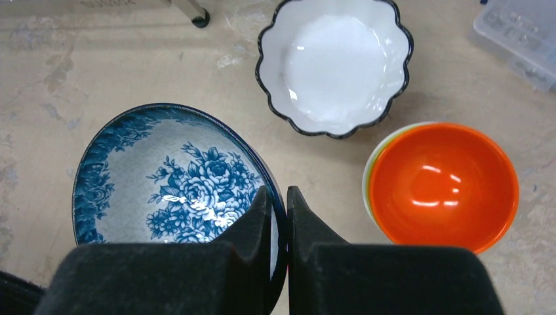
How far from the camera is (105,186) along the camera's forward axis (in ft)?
0.51

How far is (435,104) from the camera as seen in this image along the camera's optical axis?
0.30 metres

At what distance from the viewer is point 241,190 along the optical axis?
16.4 cm

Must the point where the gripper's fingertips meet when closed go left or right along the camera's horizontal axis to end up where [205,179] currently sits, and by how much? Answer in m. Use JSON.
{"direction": "left", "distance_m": 0.044}

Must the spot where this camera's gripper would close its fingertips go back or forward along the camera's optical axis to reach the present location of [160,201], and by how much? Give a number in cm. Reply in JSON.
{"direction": "forward", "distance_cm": 2.1}

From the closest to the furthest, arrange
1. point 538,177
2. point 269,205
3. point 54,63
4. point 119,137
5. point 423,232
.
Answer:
point 269,205 < point 119,137 < point 423,232 < point 538,177 < point 54,63

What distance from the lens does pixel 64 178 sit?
1.330ft

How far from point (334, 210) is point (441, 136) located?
5.52 inches

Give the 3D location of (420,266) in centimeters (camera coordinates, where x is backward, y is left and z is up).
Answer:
(-3.3, -1.6, -1.2)

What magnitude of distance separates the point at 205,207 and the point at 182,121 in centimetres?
5.6

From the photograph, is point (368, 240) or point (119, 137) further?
point (368, 240)

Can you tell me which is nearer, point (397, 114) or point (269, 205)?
point (269, 205)

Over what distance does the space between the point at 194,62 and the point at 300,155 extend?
17.9 cm

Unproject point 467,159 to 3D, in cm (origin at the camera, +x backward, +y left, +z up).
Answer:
(-24.1, -15.8, 0.2)

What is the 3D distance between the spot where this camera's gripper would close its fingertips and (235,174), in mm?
30

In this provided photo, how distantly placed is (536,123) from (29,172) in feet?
2.13

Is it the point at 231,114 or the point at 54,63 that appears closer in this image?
the point at 231,114

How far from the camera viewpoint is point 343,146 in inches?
12.73

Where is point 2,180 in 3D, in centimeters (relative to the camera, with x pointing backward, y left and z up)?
(-43.0, 42.8, -2.8)

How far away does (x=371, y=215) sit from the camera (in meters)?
0.25

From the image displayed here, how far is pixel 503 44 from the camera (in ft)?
0.84

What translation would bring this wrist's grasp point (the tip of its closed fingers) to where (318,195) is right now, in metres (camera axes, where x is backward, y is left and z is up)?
(-0.181, -0.043, -0.024)

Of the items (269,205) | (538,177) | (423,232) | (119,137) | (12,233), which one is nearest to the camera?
(269,205)

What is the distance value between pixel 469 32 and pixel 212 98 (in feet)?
0.97

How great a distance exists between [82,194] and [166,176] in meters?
0.04

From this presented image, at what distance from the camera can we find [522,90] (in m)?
0.28

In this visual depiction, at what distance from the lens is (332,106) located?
297 mm
